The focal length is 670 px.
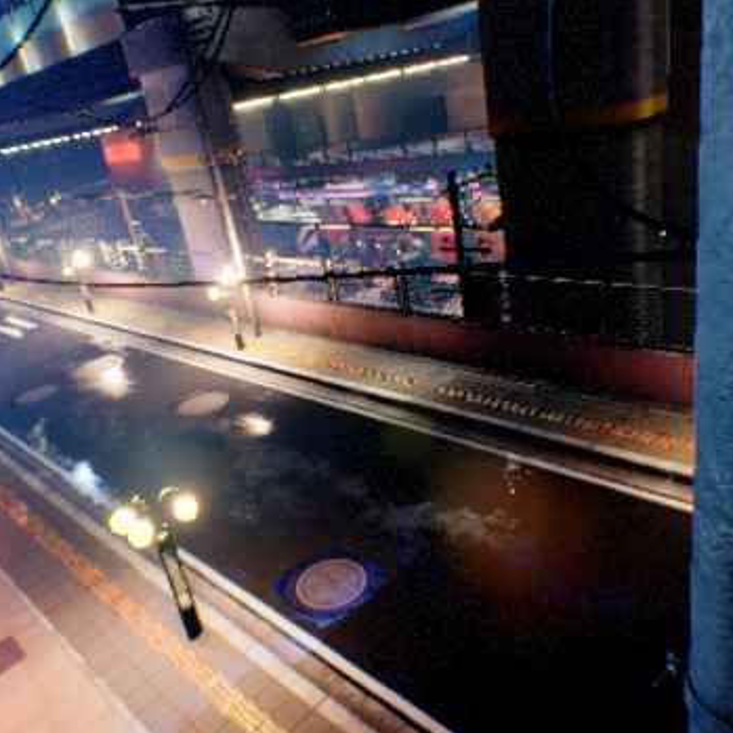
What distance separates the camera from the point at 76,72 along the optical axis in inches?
1274

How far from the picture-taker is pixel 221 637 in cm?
893

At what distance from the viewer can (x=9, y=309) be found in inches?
1180

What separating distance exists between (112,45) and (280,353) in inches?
613

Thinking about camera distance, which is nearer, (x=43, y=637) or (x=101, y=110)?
(x=43, y=637)

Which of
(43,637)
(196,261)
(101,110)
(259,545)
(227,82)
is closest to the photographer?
(43,637)

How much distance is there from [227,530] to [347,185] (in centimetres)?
3016

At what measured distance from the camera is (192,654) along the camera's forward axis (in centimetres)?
873

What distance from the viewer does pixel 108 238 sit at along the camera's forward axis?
174ft

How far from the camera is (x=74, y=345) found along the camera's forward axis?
75.8ft

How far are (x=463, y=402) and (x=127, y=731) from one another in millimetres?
8642

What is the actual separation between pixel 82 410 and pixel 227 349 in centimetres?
431

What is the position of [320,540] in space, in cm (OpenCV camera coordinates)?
(-78, 283, 1087)

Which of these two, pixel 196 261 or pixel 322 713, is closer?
pixel 322 713

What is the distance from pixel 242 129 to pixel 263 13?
42163 mm

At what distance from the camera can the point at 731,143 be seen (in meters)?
0.75

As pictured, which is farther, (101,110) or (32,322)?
(101,110)

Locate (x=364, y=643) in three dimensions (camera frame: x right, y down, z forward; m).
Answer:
(-0.05, 3.61, 8.75)

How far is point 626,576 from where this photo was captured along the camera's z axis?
916 cm

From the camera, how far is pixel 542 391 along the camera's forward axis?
13866 millimetres

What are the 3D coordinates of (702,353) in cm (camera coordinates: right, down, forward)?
(43, -2, 89)

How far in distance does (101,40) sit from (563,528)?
80.1ft

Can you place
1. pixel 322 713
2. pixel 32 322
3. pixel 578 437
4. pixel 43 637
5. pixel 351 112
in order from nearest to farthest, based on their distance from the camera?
pixel 322 713 → pixel 43 637 → pixel 578 437 → pixel 32 322 → pixel 351 112
